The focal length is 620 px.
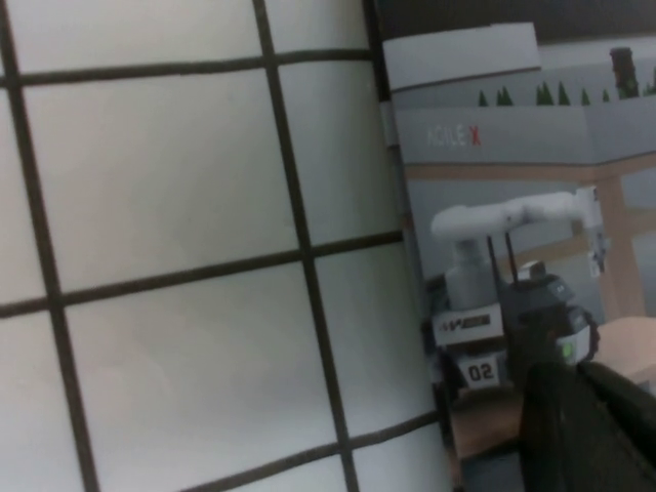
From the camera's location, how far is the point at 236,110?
16.1 cm

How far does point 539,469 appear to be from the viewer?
0.10m

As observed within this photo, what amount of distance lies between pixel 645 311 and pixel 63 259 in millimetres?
139

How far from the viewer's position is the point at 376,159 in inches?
6.86

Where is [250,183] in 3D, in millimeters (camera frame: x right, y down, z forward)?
(-19, -20, 161)

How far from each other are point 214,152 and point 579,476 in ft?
0.38

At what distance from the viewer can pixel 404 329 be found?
176 mm

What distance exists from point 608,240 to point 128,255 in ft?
0.39

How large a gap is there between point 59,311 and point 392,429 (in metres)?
0.09

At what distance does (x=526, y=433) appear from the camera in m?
0.11

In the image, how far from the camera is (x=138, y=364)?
0.14 m

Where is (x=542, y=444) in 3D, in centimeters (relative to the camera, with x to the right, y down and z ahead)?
(3.4, 2.9, 9.9)

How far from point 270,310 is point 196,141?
0.05 m

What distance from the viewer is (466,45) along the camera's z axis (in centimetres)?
16.3

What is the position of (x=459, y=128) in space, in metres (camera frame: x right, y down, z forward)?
(0.035, -0.034, 0.163)

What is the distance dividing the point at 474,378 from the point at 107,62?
0.12 meters

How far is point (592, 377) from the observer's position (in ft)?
0.34

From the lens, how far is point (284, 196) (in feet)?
0.54
